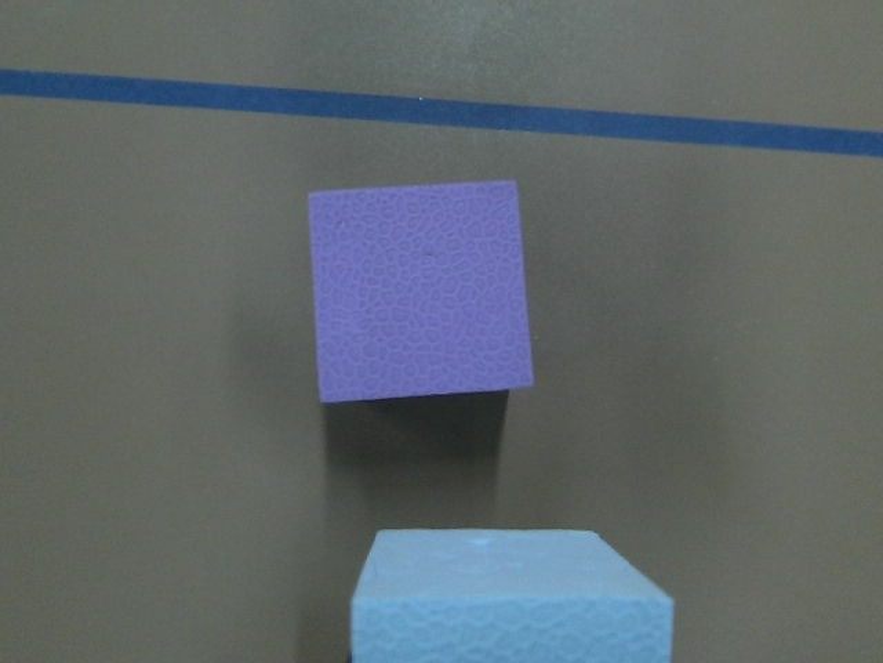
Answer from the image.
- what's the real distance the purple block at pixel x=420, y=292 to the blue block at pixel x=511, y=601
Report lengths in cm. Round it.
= 9
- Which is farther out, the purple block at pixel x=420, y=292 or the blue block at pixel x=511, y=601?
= purple block
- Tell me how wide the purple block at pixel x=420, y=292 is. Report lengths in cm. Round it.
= 6
